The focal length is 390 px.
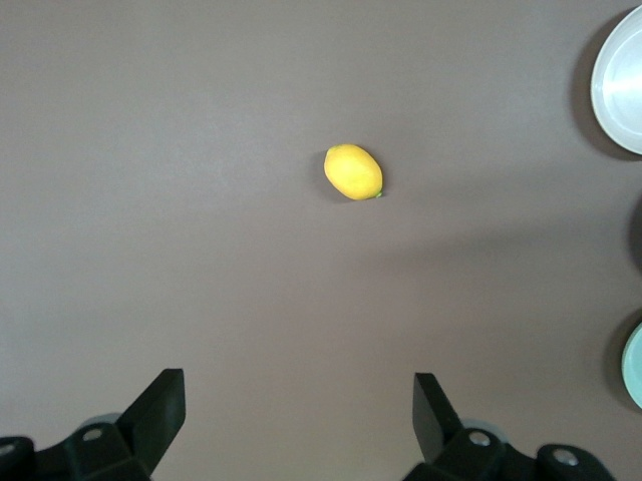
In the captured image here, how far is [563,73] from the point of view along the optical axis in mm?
516

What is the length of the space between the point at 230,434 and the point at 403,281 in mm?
388

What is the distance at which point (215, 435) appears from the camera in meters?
0.651

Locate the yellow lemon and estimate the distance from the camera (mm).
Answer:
(353, 172), 502 mm

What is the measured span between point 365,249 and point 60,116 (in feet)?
1.590

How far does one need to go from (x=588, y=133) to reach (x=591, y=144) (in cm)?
1.6

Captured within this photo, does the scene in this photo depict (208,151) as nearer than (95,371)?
Yes

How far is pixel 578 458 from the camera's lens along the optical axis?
3.73 inches

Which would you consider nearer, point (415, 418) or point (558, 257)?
point (415, 418)

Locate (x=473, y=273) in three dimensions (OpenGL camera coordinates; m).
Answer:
(0.222, -0.042, -0.575)

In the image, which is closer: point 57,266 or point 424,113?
point 424,113

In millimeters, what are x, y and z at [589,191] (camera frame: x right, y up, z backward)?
(375, 75, -545)

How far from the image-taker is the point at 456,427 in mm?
115

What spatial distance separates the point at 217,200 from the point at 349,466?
0.487 m

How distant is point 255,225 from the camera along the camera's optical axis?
0.578 m

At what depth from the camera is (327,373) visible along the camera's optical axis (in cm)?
61.8

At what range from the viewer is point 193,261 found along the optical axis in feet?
1.945

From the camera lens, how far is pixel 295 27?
1.713ft
